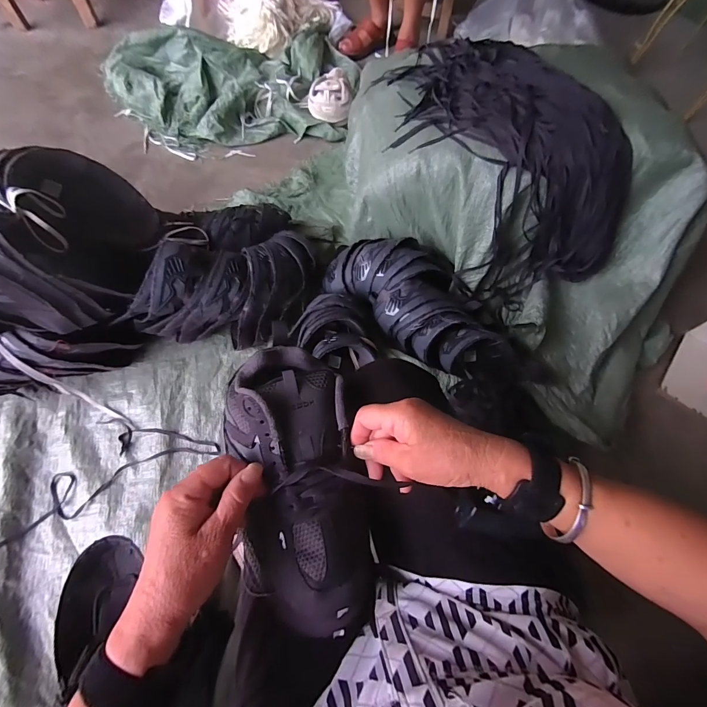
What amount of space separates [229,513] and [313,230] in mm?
833

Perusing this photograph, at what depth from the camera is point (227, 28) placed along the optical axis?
1.436 m

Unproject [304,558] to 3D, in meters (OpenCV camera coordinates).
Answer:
(-0.040, 0.167, 0.290)

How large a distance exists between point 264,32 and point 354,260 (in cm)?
117.5

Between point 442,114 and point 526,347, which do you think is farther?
point 526,347

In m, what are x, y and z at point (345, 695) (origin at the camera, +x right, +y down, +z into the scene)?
(-0.006, 0.266, 0.277)

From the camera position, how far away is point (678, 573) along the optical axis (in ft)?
0.776

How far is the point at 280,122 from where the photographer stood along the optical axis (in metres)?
1.180

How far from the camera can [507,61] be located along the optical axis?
764 mm

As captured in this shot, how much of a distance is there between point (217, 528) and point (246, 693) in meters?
0.170

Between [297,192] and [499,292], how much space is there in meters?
0.656

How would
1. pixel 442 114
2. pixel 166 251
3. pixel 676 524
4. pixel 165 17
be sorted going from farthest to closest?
pixel 165 17 > pixel 442 114 > pixel 166 251 > pixel 676 524

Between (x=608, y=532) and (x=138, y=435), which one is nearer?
(x=608, y=532)

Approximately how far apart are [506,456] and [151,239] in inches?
31.05

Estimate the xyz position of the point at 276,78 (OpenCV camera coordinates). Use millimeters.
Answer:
(-272, -976, 1246)

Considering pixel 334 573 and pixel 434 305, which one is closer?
pixel 334 573

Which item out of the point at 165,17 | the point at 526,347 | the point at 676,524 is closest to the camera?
the point at 676,524

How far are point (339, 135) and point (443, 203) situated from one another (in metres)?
0.593

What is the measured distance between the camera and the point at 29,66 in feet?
4.481

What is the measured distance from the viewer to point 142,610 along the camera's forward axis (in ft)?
0.764

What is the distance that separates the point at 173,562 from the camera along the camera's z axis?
0.797 feet

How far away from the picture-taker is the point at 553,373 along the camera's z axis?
835 mm

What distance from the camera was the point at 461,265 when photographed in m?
0.822
